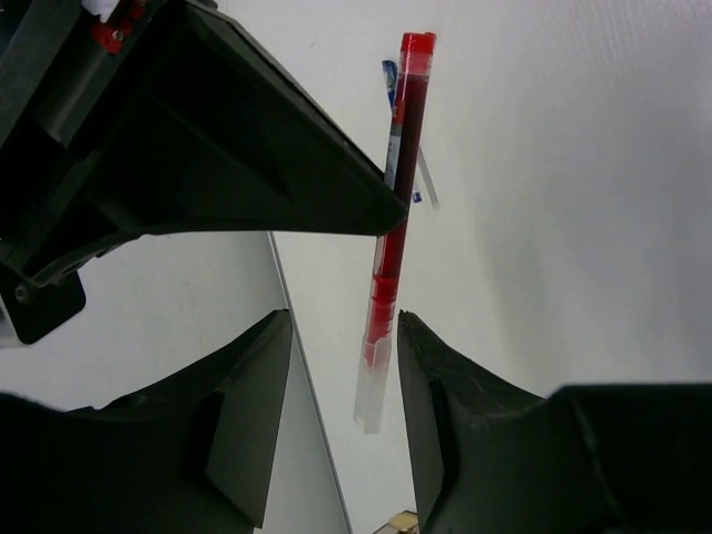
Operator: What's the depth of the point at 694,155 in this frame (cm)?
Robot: Depth: 25.6cm.
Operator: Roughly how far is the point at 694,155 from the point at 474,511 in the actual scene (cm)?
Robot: The distance is about 28.3cm.
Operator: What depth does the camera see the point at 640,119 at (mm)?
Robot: About 274mm.
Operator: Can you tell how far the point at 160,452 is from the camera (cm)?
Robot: Roughly 5.6cm.
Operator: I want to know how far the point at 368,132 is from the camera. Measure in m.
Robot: 0.474m.
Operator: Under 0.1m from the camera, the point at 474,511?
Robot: yes
